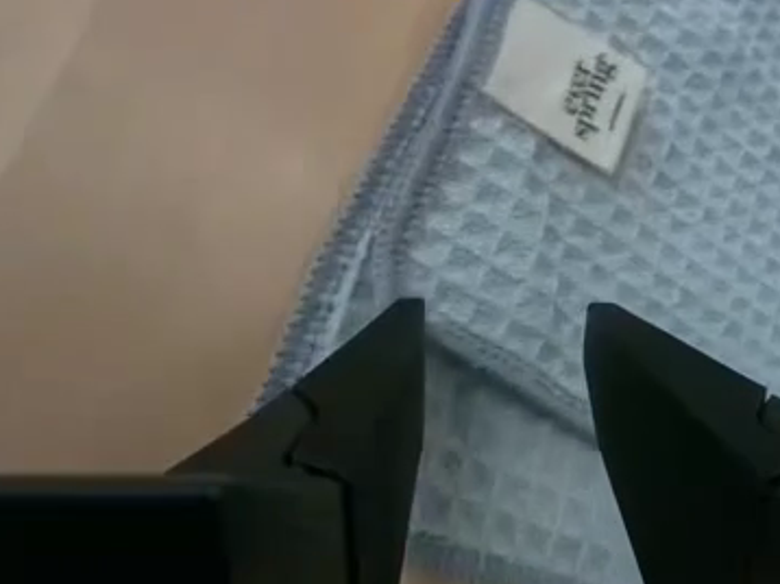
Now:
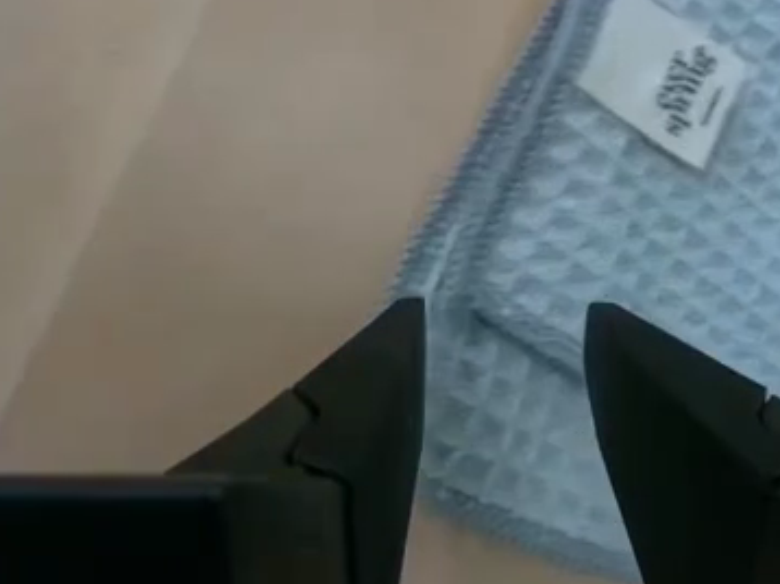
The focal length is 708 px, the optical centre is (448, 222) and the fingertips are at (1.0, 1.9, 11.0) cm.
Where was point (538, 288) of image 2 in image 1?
[461, 294]
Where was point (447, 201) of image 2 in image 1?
[358, 208]
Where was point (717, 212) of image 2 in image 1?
[632, 216]
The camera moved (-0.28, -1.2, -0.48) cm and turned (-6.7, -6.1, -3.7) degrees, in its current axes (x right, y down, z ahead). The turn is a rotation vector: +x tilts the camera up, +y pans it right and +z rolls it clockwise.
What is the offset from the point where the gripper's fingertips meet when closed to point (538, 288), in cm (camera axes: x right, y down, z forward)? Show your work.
Match in image 1: (461, 294)
Lens distortion: small
Corrected for the turn = (461, 294) rotated by (6.7, 6.1, 3.7) degrees = (535, 214)
Parallax in y = 214 - 288 = -74 px
Pixels from centre = 214 - 222 = -8 px
Depth = (focal length * move down - pixels from centre * move ahead) / parallax = (708 * (-1.2) - (-8) * (-0.48)) / (-74) = (-849.6 - 3.84) / (-74) = -853.44 / (-74) = 11.5 cm
Right of the camera = (x - centre x) * depth / focal length = (538 - 448) * 11.5 / 708 = 1.5 cm
Down from the camera = (y - centre y) * depth / focal length = (288 - 222) * 11.5 / 708 = 1.1 cm
From the fingertips = (right, down, depth) - fingertips = (1.5, 1.1, 11.5) - (1.0, 1.9, 11.0) = (0.5, -0.8, 0.5) cm
Between the fingers? maybe
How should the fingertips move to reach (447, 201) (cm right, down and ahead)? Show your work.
Match in image 1: (358, 208)
Lens distortion: small
Corrected for the turn = (358, 208) rotated by (6.7, 6.1, 3.7) degrees = (437, 122)
Parallax in y = 122 - 201 = -79 px
Pixels from centre = 122 - 222 = -100 px
Depth = (focal length * move down - pixels from centre * move ahead) / parallax = (708 * (-1.2) - (-100) * (-0.48)) / (-79) = (-849.6 - 48) / (-79) = -897.6 / (-79) = 11.4 cm
Right of the camera = (x - centre x) * depth / focal length = (447 - 448) * 11.4 / 708 = 0.0 cm
Down from the camera = (y - centre y) * depth / focal length = (201 - 222) * 11.4 / 708 = -0.3 cm
From the fingertips = (right, down, depth) - fingertips = (0.0, -0.3, 11.4) - (1.0, 1.9, 11.0) = (-1.0, -2.2, 0.4) cm
Between the fingers? no
